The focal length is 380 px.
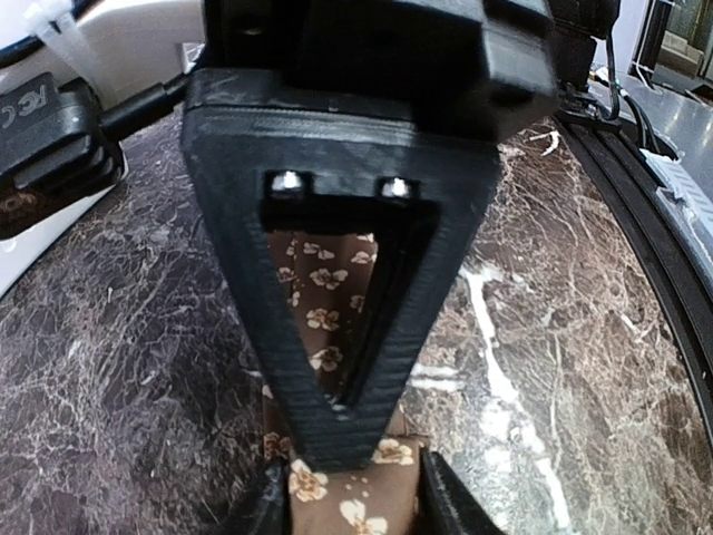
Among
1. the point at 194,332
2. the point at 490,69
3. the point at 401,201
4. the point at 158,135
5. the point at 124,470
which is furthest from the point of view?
the point at 158,135

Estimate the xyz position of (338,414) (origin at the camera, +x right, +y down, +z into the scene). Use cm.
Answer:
(-0.2, 3.2, 8.0)

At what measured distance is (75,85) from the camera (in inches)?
2.72

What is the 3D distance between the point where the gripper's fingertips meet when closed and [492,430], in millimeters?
47

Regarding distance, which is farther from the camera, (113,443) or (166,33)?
(113,443)

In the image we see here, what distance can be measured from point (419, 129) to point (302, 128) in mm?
23

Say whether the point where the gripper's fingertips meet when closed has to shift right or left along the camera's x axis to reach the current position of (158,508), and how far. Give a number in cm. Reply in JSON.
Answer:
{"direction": "left", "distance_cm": 5.8}

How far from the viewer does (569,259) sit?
0.162 metres

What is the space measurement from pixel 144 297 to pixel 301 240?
2.78 inches

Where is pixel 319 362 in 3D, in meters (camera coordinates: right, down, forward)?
(-0.009, 0.029, 0.115)

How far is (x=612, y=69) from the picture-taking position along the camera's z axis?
0.851 ft

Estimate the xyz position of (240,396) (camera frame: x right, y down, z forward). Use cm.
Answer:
(-3.5, 4.1, 11.6)

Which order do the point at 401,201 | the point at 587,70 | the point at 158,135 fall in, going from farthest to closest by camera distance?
1. the point at 587,70
2. the point at 158,135
3. the point at 401,201

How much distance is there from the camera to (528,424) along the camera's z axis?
10.9 centimetres

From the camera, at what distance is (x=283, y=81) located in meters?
0.066

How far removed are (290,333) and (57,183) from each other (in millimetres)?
65

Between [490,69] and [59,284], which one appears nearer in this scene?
[490,69]

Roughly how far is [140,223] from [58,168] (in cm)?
12.0

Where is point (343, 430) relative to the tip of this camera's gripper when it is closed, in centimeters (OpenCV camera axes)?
(-0.3, -1.9, -1.3)

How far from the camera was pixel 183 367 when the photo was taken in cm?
12.3

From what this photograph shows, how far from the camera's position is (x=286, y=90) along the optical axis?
6.6cm

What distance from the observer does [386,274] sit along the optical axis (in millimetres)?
90

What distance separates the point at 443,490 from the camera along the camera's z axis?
0.076 m

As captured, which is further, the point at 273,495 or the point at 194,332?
the point at 194,332

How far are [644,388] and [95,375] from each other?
21.0 cm

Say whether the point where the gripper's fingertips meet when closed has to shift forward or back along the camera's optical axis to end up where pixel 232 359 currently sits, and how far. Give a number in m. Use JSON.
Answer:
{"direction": "forward", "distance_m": 0.033}
